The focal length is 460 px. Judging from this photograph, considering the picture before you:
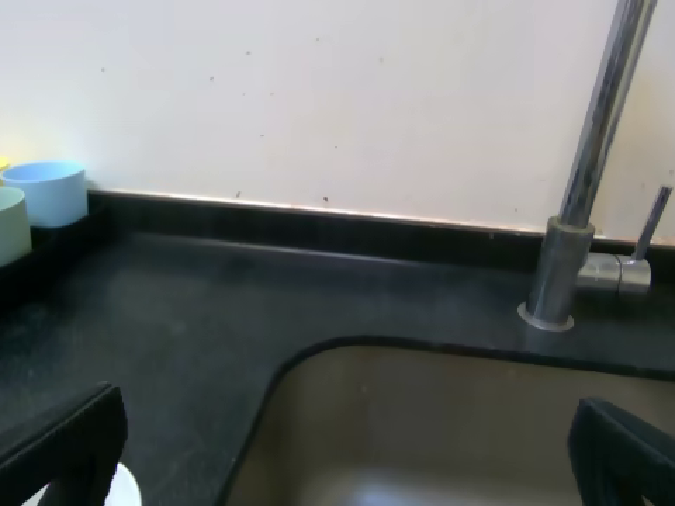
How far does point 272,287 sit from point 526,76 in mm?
309

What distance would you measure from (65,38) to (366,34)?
30.6 cm

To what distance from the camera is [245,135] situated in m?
0.487

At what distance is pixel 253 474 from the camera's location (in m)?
0.269

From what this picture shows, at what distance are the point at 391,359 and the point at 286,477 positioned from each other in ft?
0.385

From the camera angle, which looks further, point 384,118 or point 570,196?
point 384,118

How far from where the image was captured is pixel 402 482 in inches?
12.20

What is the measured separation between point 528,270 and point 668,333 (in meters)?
0.135

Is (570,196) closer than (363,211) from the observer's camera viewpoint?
Yes

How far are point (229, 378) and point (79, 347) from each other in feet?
0.409

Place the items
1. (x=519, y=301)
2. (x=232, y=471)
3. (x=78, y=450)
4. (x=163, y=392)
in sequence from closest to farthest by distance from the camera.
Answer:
(x=78, y=450) → (x=232, y=471) → (x=163, y=392) → (x=519, y=301)

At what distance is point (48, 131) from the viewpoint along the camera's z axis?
52.0 centimetres

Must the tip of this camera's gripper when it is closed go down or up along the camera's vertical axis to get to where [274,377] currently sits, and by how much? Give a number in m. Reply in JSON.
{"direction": "down", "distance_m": 0.054}

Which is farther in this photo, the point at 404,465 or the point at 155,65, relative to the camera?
the point at 155,65

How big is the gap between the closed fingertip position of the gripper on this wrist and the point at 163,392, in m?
0.257

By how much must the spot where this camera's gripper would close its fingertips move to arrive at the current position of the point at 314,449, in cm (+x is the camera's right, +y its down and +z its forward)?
(-1.9, 10.1, 22.3)

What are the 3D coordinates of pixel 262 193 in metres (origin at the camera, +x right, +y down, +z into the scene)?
(-0.082, -0.066, 0.510)

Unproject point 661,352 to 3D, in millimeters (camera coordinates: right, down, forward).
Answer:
(269, 82, 370)

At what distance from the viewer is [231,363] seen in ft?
1.124

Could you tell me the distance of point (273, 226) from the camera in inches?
19.98

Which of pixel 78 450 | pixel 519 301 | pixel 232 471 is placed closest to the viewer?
pixel 78 450

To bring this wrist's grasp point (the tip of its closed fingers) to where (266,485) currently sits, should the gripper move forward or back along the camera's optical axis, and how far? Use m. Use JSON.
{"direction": "forward", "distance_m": 0.181}

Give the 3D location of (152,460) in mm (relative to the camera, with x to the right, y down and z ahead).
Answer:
(-106, 120, 266)

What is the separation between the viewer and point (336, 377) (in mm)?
350

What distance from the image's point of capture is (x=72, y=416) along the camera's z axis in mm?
82

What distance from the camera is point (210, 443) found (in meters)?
0.276

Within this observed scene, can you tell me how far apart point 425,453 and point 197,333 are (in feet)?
0.650
